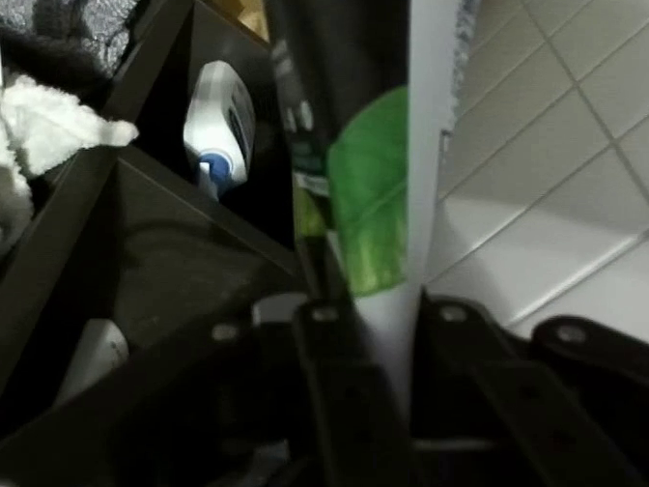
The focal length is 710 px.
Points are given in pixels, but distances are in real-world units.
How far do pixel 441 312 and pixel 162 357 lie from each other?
5.2 centimetres

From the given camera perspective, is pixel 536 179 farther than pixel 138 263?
Yes

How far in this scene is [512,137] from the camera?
1.670 feet

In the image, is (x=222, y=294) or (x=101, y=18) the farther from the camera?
(x=101, y=18)

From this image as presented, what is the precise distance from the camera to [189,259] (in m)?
0.399

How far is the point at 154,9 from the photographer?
1.866 feet

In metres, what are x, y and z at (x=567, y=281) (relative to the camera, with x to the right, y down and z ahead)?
(0.124, 0.019, 0.390)

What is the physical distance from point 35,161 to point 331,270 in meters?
0.264

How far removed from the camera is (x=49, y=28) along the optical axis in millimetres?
491

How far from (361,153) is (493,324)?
39mm

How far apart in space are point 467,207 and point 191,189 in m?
0.207

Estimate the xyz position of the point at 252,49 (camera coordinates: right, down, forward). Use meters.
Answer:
(-0.063, -0.170, 0.611)

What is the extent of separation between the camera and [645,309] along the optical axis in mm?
342

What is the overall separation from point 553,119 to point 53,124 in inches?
12.43

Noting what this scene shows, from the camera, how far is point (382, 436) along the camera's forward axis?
9.2 cm

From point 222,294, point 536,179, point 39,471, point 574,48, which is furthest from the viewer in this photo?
point 574,48

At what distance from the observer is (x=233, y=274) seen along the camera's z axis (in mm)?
404

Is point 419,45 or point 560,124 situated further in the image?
point 560,124

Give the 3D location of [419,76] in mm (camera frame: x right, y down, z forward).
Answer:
(18, -32, 137)

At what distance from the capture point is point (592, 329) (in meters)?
0.129

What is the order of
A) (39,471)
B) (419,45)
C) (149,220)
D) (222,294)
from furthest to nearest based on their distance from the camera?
(222,294) > (149,220) > (419,45) > (39,471)

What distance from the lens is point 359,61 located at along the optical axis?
135 millimetres
